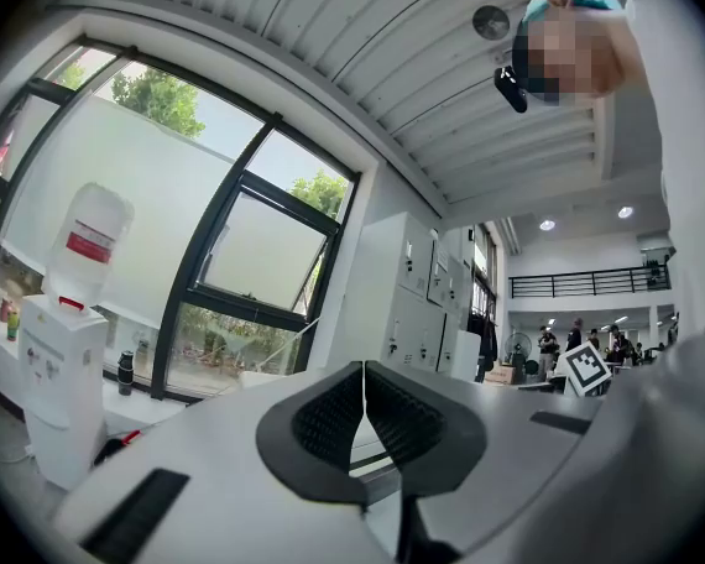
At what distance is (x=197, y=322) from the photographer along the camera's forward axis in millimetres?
1026

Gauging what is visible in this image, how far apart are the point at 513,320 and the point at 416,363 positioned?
7470 mm

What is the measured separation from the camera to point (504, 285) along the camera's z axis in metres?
5.346

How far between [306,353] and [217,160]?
156.1cm

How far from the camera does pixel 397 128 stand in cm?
140.8

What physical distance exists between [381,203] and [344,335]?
46.04 inches

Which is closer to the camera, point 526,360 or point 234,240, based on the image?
point 234,240

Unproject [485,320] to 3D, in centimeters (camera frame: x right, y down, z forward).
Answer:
(206.8, 63.2, 250.3)

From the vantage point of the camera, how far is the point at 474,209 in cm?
193.5

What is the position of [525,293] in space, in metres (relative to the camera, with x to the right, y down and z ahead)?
(6.424, 0.511, 5.406)

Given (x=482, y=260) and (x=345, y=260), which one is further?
(x=482, y=260)

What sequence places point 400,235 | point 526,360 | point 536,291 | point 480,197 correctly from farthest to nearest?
point 536,291 → point 526,360 → point 480,197 → point 400,235

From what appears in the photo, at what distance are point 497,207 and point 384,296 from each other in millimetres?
1902

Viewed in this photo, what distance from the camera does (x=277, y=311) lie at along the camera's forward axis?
1255 mm

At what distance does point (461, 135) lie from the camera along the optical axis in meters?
1.273

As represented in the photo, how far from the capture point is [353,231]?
4.687 ft

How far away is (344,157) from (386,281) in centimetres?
135.9

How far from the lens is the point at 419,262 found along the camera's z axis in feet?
3.491

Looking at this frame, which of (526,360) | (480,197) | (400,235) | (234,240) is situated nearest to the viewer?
(400,235)

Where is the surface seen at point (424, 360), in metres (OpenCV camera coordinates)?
(0.444, 0.493, 1.067)

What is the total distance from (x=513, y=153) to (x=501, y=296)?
5.631 m

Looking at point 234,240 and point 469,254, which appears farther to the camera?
point 469,254

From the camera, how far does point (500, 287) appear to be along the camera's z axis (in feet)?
17.594
